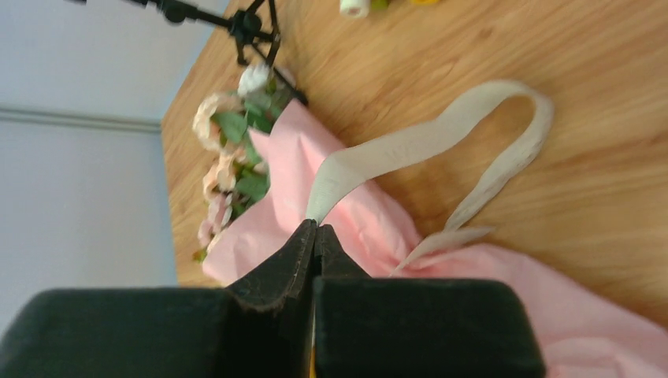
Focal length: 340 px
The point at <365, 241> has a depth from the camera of 10.7 in.
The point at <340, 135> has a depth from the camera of 14.7 in.
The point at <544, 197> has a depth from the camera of 8.8 in.
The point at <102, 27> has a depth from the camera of 23.5 in.
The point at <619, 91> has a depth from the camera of 7.6 in.
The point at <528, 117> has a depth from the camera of 9.1 in.
